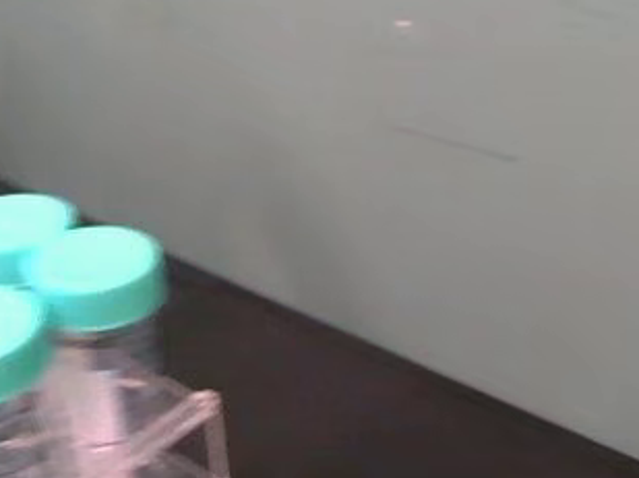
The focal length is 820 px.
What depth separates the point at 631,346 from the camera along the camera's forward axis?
52.2 centimetres

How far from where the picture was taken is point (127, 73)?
670mm

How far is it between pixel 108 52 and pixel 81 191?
6.43 inches

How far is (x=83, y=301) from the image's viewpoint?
0.20 meters

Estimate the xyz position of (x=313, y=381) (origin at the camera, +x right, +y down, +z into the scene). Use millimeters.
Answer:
(-2, 64, 367)

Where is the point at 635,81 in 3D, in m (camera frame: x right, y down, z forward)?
(0.175, -0.088, 0.437)

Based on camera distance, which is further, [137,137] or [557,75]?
[137,137]

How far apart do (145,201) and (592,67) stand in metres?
0.43

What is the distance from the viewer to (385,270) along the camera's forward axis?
2.025 ft

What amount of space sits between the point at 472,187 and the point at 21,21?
41.4 centimetres

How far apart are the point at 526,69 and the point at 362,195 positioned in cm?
16.5

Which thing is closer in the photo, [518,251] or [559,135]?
[559,135]

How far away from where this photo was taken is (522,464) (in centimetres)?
31.9

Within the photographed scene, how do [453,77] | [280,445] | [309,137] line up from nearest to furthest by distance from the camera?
1. [280,445]
2. [453,77]
3. [309,137]

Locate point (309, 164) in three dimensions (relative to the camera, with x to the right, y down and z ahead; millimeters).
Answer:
(-6, -54, 609)

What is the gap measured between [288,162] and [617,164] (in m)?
0.25

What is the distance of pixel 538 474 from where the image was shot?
1.027 feet

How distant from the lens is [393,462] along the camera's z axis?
0.33 meters

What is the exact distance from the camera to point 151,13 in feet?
2.05

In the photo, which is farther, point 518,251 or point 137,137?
point 137,137

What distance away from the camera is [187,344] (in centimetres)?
39.0

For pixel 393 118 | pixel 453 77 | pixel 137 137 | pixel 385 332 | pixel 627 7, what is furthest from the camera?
pixel 137 137

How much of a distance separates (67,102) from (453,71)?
1.231ft
